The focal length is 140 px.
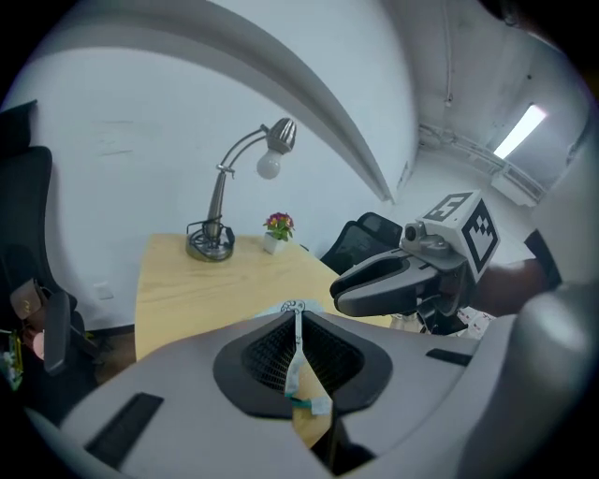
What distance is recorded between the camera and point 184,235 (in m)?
0.423

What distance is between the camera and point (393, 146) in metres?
1.281

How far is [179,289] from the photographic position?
240 mm

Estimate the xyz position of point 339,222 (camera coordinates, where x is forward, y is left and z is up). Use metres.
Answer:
(1.537, -0.460, 0.212)

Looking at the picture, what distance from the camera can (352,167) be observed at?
3.925ft

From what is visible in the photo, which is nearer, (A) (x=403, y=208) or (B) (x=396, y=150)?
(B) (x=396, y=150)

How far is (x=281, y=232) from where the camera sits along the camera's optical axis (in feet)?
1.579

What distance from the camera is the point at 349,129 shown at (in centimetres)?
78.9

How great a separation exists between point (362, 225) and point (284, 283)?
91.1cm

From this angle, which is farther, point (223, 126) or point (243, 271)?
point (223, 126)

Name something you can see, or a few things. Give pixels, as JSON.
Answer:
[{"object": "pouch", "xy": [297, 360]}]

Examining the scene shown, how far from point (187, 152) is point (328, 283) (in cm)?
72.0

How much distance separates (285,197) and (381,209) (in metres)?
2.373

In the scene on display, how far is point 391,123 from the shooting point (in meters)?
1.011

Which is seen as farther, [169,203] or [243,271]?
[169,203]

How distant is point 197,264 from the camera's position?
13.04 inches

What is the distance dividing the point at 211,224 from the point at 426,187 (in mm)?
3817

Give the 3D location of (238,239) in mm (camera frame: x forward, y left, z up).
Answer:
(542, 240, 8)
